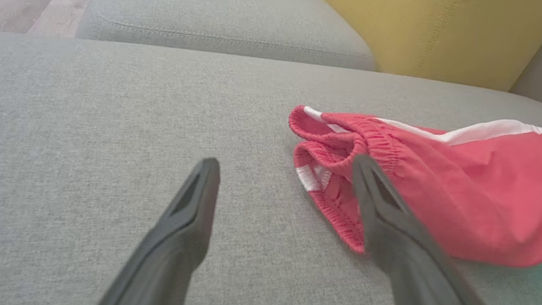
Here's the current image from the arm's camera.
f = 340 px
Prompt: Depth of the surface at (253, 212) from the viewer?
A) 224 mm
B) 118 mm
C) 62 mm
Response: A

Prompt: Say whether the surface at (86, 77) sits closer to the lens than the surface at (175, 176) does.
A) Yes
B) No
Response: B

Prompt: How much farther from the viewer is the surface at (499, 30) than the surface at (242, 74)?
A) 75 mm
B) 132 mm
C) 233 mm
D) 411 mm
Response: C

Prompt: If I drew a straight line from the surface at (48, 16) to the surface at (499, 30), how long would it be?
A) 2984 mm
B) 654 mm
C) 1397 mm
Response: C

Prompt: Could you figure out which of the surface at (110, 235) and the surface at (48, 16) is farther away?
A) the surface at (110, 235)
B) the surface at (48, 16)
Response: B

